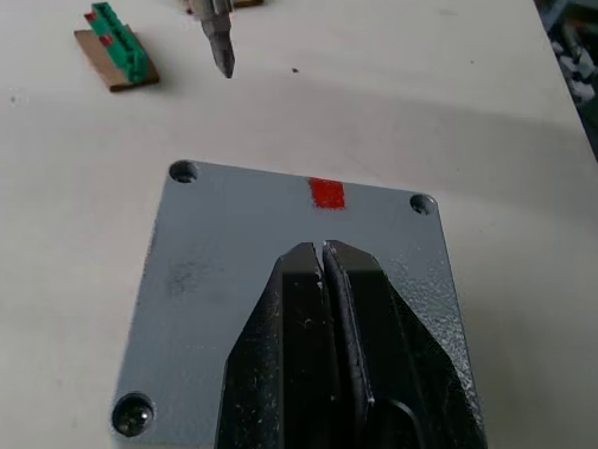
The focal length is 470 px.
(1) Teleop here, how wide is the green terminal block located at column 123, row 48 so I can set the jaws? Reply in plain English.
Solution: It measures about 1.4 cm.
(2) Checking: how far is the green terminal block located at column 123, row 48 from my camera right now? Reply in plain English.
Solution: It's about 21.3 cm away.
